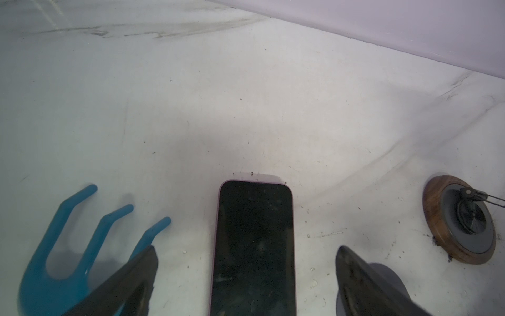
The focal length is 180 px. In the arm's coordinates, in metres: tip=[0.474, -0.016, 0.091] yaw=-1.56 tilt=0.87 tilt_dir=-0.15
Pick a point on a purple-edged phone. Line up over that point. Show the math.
Purple-edged phone: pixel (253, 274)
Spot straight below the gripper: (235, 247)
Gap right in the image ≈ 0.016 m
Gap up in the image ≈ -0.019 m
Image right, in the arm's axes = (cos(yaw), sin(yaw)) = (cos(-1.56), sin(-1.56)) = (0.011, -1.000)
Image up, in the arm's axes = (-sin(yaw), cos(yaw)) = (1.000, 0.011)
Move = gap right × image right + gap up × image up = 0.016 × (0.011, -1.000) + (-0.019) × (1.000, 0.011) = (-0.019, -0.016) m
New position = tip + move = (0.474, -0.016) + (-0.019, -0.016) = (0.455, -0.032) m
Distance to move = √((-0.019)² + (-0.016)²) = 0.025 m
Lined up before moving (within 0.02 m)? 0.025 ≥ 0.02, so no
